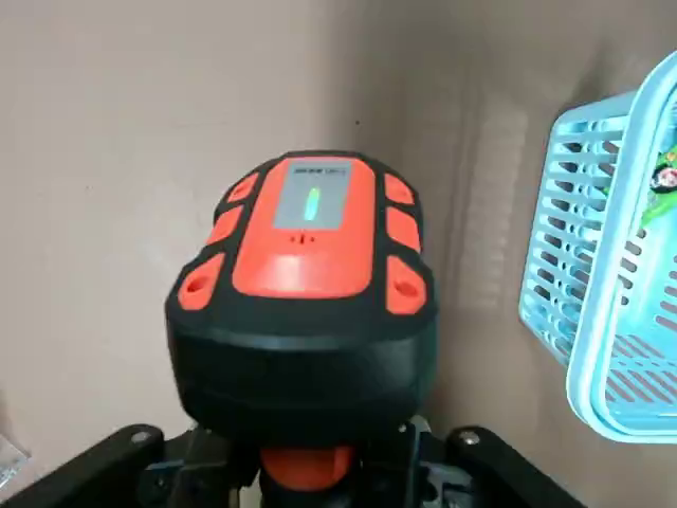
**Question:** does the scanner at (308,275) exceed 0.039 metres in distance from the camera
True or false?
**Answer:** true

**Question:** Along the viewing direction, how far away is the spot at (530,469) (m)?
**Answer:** It's roughly 0.090 metres from the lens.

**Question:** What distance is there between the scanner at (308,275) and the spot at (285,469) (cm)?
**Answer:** Around 4.8 centimetres, point to point.

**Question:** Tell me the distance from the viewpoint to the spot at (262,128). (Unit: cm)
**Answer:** Approximately 43.5 centimetres.

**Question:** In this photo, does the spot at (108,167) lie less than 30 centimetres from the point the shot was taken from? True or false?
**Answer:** false

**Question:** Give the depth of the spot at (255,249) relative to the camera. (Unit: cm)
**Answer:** Its depth is about 8.8 centimetres.

